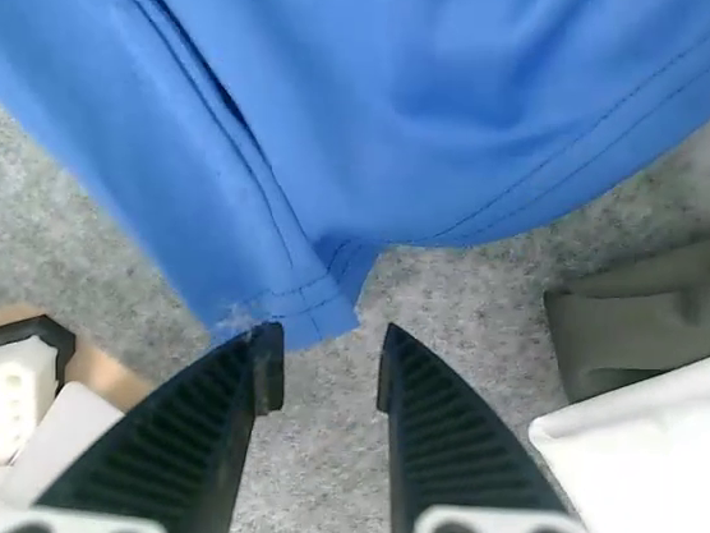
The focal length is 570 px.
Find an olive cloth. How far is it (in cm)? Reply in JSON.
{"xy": [632, 325], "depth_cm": 16.1}
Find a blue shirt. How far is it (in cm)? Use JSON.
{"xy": [351, 93], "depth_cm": 15.7}
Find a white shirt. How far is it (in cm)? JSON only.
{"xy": [658, 453], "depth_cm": 15.5}
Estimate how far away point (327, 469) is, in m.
0.229
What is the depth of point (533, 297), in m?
0.190
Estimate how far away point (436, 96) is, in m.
0.155
